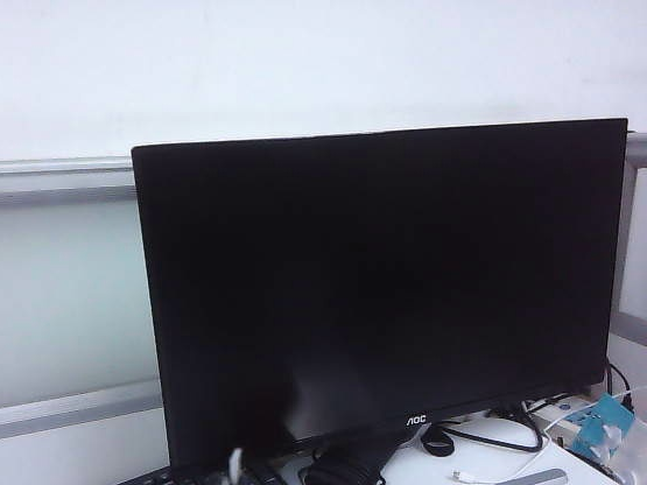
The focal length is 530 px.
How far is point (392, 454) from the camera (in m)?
0.65
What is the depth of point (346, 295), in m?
0.52
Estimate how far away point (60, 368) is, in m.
0.67
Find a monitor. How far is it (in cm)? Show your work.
Location: (352, 285)
Edges: (378, 133), (396, 428)
Span in the image = √((396 - 378)² + (428 - 133)²) = 296 px
Real span ≈ 31.4 cm
Distance = focal length × real span / span in the image = 530 × 31.4 / 296 = 56.2 cm
